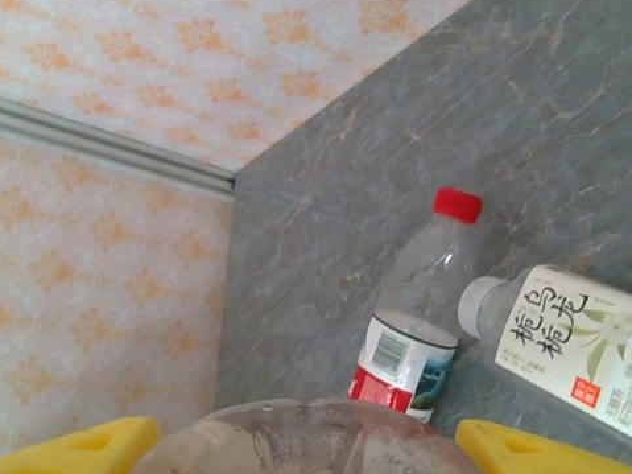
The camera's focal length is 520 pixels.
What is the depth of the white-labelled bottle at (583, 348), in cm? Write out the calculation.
Real span ≈ 6.0 cm
Opposite edges: (565, 401), (606, 285)
Span in the image = √((606 − 565)² + (401 − 285)²) = 123 px
Distance from the camera = focal length × real span / span in the image = 520 × 6.0 / 123 = 25.4 cm
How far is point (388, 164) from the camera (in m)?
0.485
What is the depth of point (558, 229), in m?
0.326
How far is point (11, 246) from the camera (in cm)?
66.0
